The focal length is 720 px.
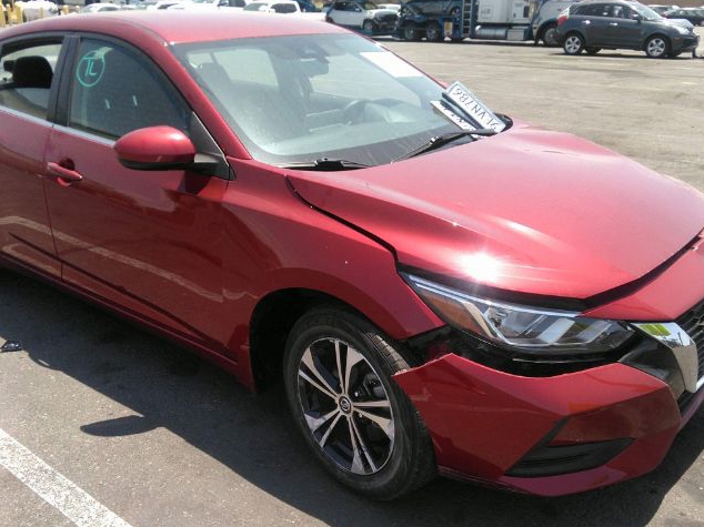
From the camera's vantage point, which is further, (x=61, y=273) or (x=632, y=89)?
(x=632, y=89)

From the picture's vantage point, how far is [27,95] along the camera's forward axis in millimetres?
3967

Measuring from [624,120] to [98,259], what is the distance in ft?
31.1

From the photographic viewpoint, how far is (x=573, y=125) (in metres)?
10.4

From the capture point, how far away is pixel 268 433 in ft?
10.4

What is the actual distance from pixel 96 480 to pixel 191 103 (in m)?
1.57

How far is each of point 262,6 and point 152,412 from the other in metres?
27.8

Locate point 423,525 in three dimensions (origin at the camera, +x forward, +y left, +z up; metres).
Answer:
(2.58, -0.26, -0.95)

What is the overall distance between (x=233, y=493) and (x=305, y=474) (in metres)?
0.29

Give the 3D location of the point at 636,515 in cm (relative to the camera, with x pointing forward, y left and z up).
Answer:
(259, -104, -92)

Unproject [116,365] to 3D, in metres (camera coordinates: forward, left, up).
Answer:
(3.76, 1.22, -0.53)

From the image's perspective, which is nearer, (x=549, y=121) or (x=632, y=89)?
(x=549, y=121)

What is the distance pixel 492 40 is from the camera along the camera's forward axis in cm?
2949

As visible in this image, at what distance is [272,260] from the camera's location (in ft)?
8.80

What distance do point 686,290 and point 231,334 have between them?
1.72m

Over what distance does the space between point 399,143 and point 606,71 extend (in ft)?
54.9

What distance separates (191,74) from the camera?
122 inches

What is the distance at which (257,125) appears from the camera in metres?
3.01

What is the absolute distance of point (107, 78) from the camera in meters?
3.47

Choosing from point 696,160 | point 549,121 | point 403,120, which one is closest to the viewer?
point 403,120

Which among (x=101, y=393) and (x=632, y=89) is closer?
(x=101, y=393)

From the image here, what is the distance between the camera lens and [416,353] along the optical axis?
91.1 inches

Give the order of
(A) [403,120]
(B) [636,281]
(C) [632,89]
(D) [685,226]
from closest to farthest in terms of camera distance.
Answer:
(B) [636,281] → (D) [685,226] → (A) [403,120] → (C) [632,89]
